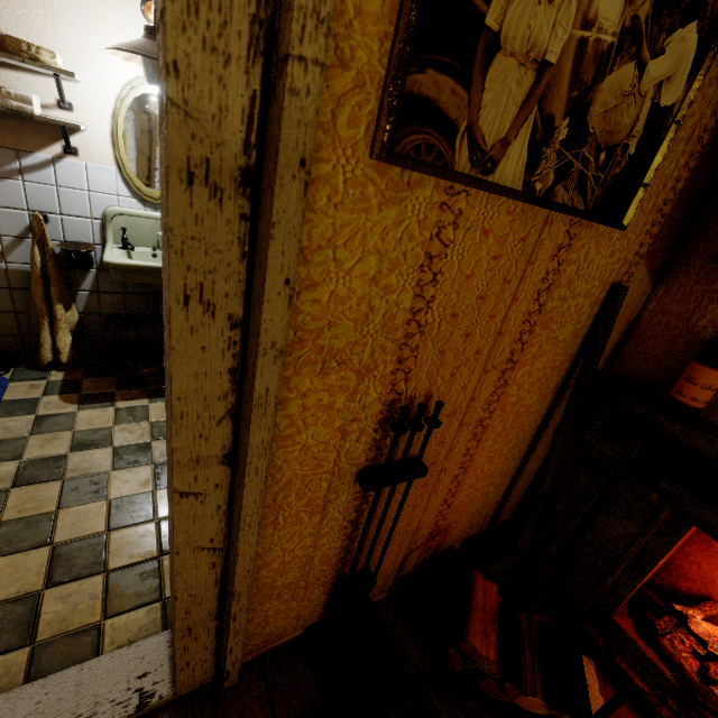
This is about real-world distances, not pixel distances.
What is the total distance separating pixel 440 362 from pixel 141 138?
2.74 metres

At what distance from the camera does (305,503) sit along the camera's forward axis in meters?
1.10

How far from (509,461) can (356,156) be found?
1500 millimetres

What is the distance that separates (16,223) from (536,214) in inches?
127

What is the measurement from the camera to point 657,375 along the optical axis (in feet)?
4.95

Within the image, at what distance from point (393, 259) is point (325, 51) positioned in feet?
1.29

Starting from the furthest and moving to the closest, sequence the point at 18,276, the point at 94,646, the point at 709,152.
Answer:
the point at 18,276 > the point at 94,646 > the point at 709,152

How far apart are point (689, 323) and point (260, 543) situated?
5.83ft

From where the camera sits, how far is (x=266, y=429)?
0.82 m

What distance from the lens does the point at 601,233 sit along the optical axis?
1.15m

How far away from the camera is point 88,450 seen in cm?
214

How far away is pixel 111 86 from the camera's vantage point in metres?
2.34

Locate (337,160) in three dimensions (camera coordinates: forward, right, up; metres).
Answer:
(0.66, -0.04, 0.36)

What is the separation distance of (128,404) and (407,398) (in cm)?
234

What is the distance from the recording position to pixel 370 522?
4.41 feet

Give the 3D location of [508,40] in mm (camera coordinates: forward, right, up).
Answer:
(695, 290, 616)

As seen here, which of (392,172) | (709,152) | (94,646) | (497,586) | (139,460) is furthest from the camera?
(139,460)

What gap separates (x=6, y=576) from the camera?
4.91ft

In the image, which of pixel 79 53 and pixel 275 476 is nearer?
pixel 275 476

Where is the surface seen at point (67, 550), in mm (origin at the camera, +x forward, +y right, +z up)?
(1634, -1325, -871)

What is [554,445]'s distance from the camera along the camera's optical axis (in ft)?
5.08

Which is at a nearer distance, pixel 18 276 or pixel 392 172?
pixel 392 172

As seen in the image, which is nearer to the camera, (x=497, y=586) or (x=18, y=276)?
(x=497, y=586)
